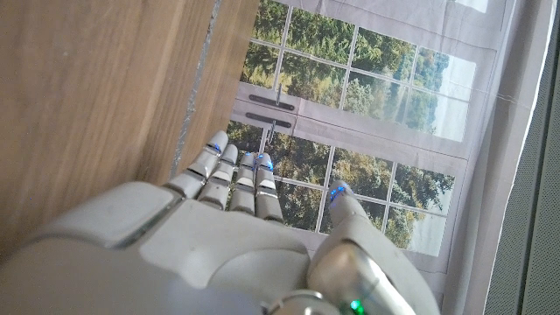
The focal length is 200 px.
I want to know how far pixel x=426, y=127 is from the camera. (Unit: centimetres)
58.6 cm
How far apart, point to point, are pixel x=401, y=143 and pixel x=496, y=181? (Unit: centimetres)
31.1 cm
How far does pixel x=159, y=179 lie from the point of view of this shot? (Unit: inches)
8.8 in
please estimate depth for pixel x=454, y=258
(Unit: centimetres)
59.9 cm
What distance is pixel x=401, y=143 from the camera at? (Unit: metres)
0.578 m
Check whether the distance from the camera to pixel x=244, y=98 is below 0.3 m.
no
